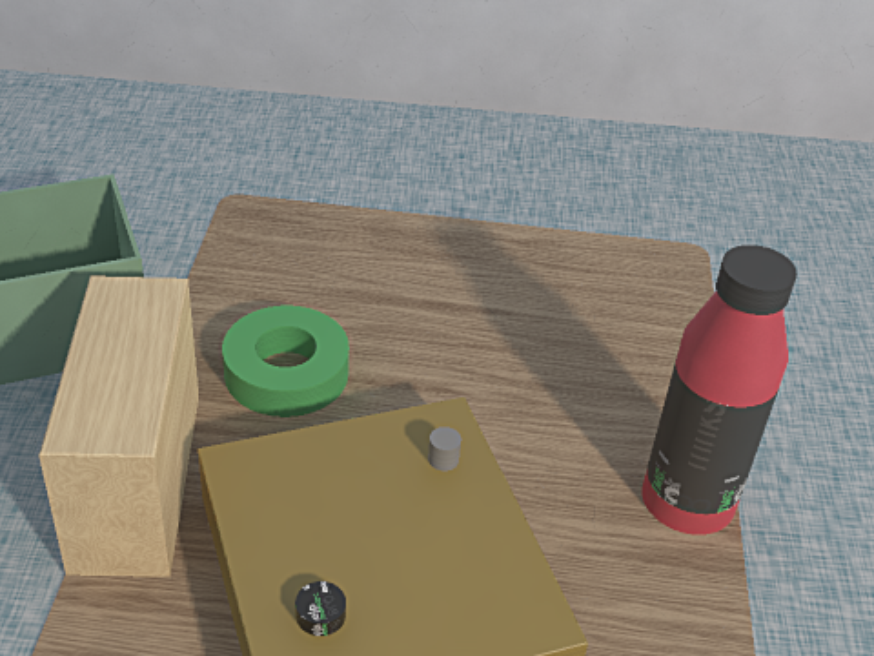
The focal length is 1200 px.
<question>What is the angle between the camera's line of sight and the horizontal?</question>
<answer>41°.</answer>
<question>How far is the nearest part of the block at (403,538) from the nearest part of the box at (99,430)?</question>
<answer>0.009 metres.</answer>
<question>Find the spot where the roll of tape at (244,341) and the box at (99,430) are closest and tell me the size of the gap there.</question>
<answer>0.016 metres.</answer>
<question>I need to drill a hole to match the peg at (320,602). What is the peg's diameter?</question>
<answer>0.020 metres.</answer>
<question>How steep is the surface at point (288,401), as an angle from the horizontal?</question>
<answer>90°.</answer>
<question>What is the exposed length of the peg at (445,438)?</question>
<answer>0.014 metres.</answer>
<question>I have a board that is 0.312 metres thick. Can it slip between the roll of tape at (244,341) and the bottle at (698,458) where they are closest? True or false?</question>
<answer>False.</answer>
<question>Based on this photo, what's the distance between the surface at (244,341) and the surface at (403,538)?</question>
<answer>0.162 metres.</answer>
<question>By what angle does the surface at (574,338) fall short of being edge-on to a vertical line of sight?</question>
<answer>90°.</answer>
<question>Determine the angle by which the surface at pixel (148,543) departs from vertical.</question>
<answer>0°.</answer>
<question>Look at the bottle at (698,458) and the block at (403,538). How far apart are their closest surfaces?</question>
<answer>0.073 metres.</answer>
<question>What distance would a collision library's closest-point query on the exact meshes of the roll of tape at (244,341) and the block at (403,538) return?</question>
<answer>0.040 metres.</answer>
